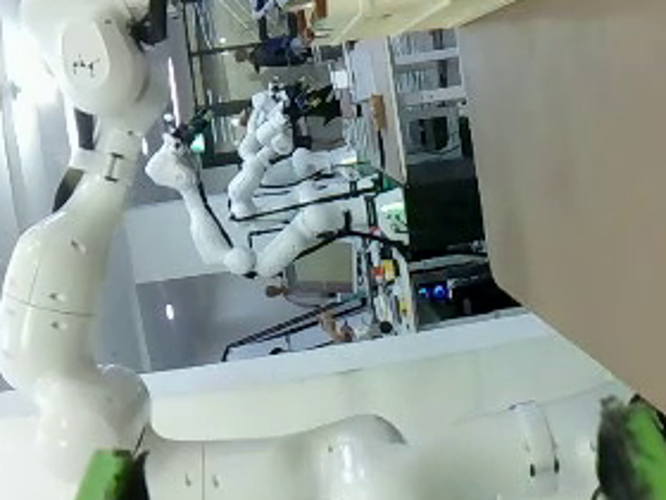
Input: what is distance of pixel <105, 63> to the camera
(in inches) A rough figure will do. Just the number.
Output: 34
Input: Work out how far pixel <79, 36> is from the camera's viewpoint. (in inches) A rough figure will do. Just the number.
Output: 34
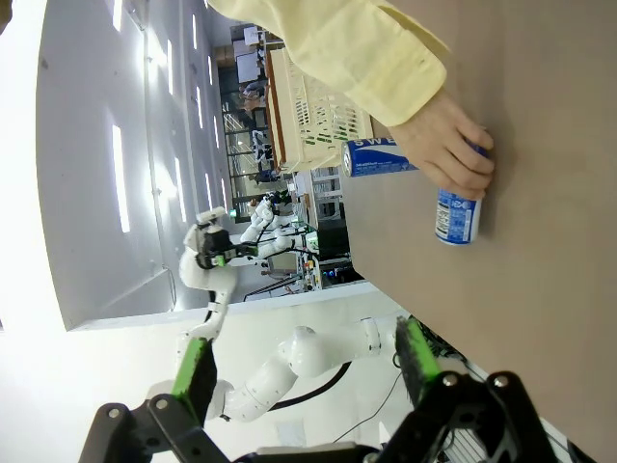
Input: what is distance of pixel <568, 255> to the camera
(in inches) A rough figure will do. Just the number.
Output: 10
Input: Work out how far pixel <77, 406> is from the camera's viewpoint. (in inches) A rough figure will do. Just the number.
Output: 75
